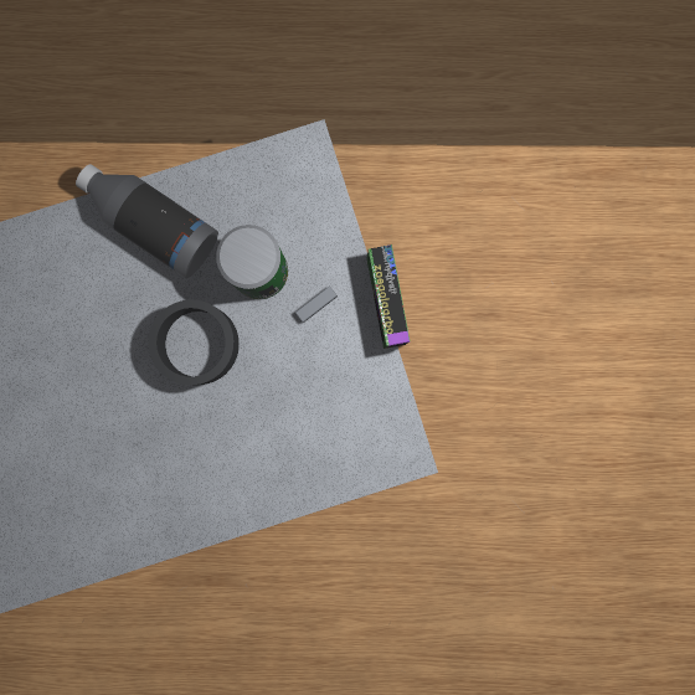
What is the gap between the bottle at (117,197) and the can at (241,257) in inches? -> 1.1 in
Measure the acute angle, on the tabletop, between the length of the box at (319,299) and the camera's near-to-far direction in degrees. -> 53°
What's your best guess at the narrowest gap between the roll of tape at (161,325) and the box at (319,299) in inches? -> 2.8 in
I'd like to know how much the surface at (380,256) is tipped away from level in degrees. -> 0°
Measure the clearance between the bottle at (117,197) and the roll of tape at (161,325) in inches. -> 1.0 in
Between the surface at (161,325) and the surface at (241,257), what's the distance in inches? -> 5.5 in
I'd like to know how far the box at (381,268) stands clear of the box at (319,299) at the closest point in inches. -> 1.6 in
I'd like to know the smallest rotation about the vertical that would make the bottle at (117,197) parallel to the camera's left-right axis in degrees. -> 34°
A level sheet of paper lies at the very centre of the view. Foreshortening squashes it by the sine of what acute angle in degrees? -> 88°
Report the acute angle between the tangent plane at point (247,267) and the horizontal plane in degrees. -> 0°
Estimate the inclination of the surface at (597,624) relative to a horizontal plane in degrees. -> 0°
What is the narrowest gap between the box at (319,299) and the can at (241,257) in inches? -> 1.2 in
